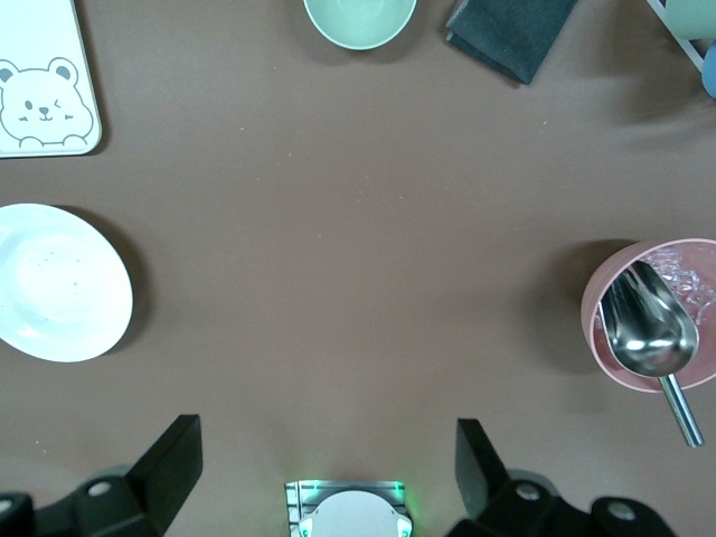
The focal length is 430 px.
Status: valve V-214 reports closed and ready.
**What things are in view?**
In view are a white plate, a pink container with clear crinkled material and a metal spoon, a light green bowl or cup, a folded dark cloth, a white item with a bear drawing, and part of a rack with light green and blue items.

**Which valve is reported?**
The reported valve is V-214.

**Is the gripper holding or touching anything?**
No, the gripper is open and isn't holding or touching any object.

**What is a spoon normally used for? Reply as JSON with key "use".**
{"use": "scooping, stirring or eating food"}

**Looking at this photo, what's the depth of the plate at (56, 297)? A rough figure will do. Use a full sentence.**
The plate at (56, 297) has a depth from the camera of 61 cm.

